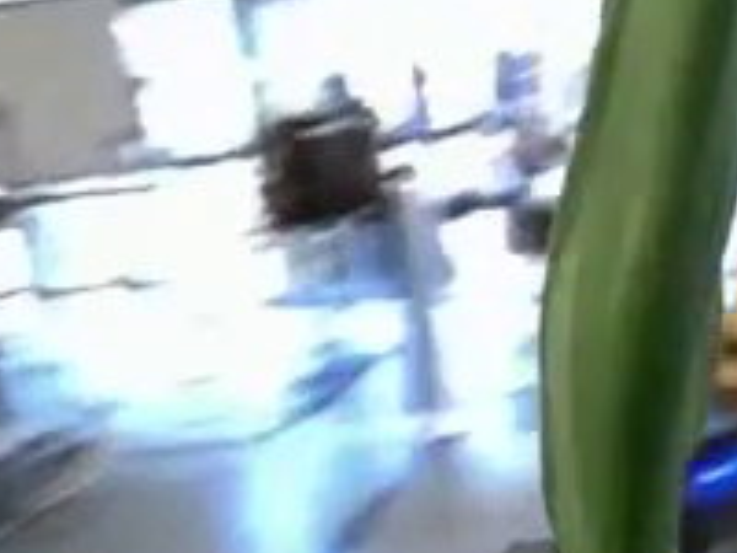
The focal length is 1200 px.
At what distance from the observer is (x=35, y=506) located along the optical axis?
4162mm

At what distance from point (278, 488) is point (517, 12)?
7.140ft

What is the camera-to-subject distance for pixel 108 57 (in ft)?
16.757

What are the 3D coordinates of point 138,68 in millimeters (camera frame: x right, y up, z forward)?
(-939, 850, 5182)

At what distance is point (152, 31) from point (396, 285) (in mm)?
1485

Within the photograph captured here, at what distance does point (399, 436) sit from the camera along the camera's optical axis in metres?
4.384

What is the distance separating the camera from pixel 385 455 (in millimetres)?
4196

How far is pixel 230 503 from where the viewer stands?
397.4 cm

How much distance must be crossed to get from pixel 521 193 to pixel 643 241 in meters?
4.752

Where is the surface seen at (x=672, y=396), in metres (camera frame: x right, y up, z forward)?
(0.022, -0.009, 0.084)

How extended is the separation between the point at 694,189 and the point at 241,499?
4008 millimetres

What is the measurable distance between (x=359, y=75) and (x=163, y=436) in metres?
1.671

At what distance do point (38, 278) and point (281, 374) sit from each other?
1.091 metres

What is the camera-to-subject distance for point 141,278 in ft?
17.134

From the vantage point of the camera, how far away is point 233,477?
4.191 m

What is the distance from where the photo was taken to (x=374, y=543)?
352.5 cm

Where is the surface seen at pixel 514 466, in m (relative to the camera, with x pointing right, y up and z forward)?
(0.492, -0.638, 3.951)

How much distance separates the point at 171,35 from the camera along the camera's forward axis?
5.133 metres
